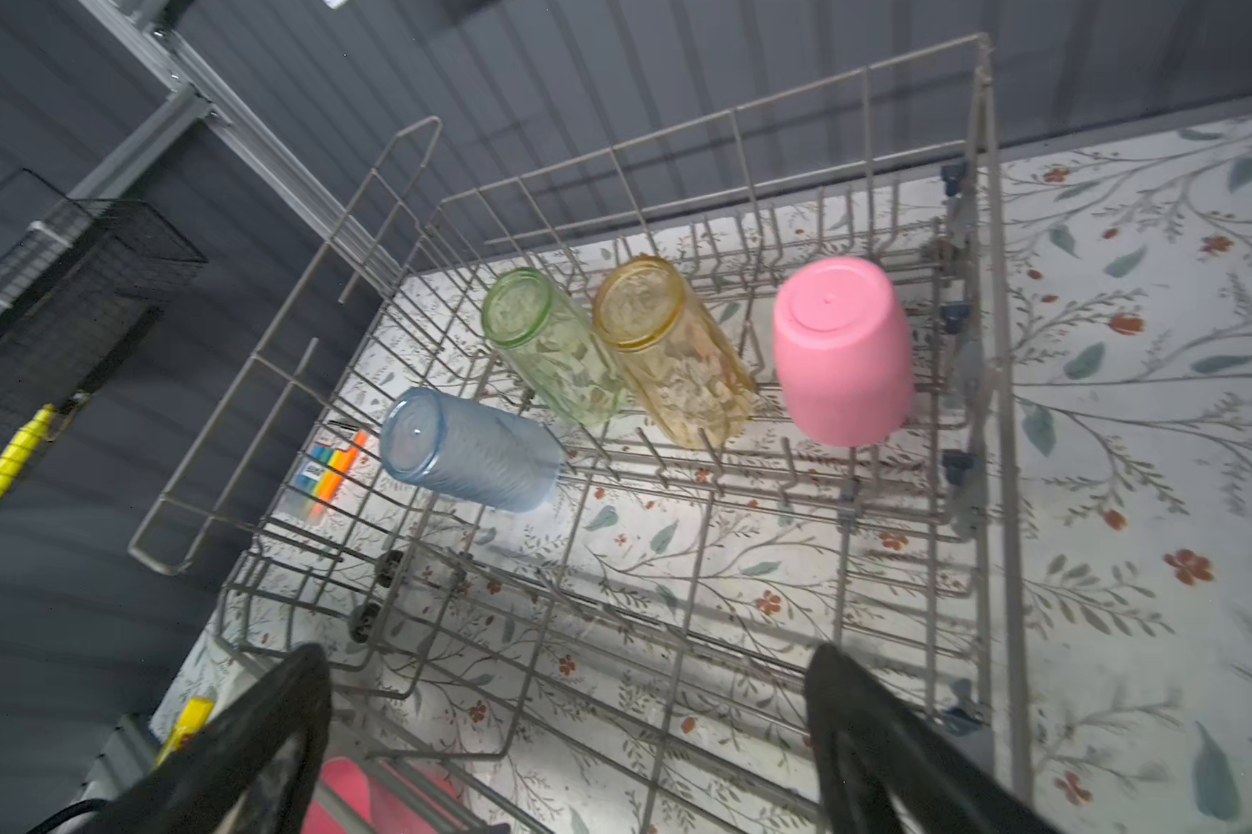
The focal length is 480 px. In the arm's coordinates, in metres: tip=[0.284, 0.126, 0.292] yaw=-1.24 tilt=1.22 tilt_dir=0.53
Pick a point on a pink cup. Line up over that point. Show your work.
Pink cup: pixel (842, 333)
Where the gripper would land: (786, 771)
Error right in the image ≈ 0.099 m
Error up in the image ≈ 0.162 m
Image right, in the arm's axes = (cos(yaw), sin(yaw)) = (cos(-1.24), sin(-1.24)) = (0.325, -0.946)
Image up, in the arm's axes = (-sin(yaw), cos(yaw)) = (0.946, 0.325)
Move = error right × image right + error up × image up = 0.099 × (0.325, -0.946) + 0.162 × (0.946, 0.325) = (0.185, -0.041) m
Goal = tip + move = (0.284, 0.126) + (0.185, -0.041) = (0.469, 0.085) m
Length of the move = √(0.185² + (-0.041)²) = 0.189 m
Lined up to begin with (within 0.02 m)? 0.189 ≥ 0.02, so no
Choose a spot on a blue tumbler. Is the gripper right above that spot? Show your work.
Blue tumbler: pixel (462, 449)
Where the gripper would land: (786, 771)
Error right in the image ≈ -0.151 m
Error up in the image ≈ 0.174 m
Image right, in the arm's axes = (cos(yaw), sin(yaw)) = (cos(-1.24), sin(-1.24)) = (0.325, -0.946)
Image up, in the arm's axes = (-sin(yaw), cos(yaw)) = (0.946, 0.325)
Move = error right × image right + error up × image up = -0.151 × (0.325, -0.946) + 0.174 × (0.946, 0.325) = (0.116, 0.199) m
Goal = tip + move = (0.284, 0.126) + (0.116, 0.199) = (0.400, 0.325) m
Length of the move = √(0.116² + 0.199²) = 0.230 m
Lined up (within 0.02 m)? 0.230 ≥ 0.02, so no
